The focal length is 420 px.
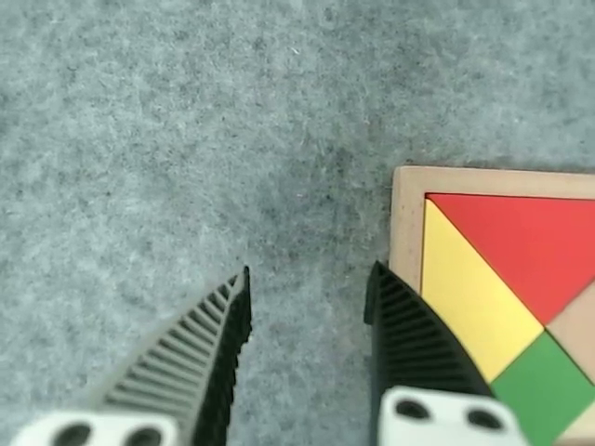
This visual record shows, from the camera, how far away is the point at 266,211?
150 millimetres

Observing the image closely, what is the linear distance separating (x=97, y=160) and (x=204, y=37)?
0.189 feet

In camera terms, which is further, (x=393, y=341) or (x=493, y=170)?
(x=493, y=170)

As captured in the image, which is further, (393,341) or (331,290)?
(331,290)

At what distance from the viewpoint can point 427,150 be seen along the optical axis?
0.500 ft

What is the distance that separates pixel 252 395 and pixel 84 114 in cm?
11.6

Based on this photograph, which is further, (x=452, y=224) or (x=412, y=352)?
(x=452, y=224)

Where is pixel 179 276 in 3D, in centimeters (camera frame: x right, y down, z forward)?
(-4.1, 1.9, 15.0)

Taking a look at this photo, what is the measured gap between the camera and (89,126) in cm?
14.8

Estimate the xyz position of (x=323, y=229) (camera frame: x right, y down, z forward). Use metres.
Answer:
(0.010, 0.002, 0.151)

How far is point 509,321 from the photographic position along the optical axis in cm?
15.5

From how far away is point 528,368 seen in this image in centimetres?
15.6

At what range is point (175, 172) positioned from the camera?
0.490ft

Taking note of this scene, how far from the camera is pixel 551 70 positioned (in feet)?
0.500

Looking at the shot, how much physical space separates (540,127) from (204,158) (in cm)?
12.2

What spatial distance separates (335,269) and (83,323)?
0.091m

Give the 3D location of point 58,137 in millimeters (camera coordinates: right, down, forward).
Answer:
(-83, -31, 148)

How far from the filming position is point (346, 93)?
151 mm

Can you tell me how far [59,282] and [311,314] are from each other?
0.294ft

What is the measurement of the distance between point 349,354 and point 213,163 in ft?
0.278

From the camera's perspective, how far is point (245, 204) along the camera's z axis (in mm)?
150
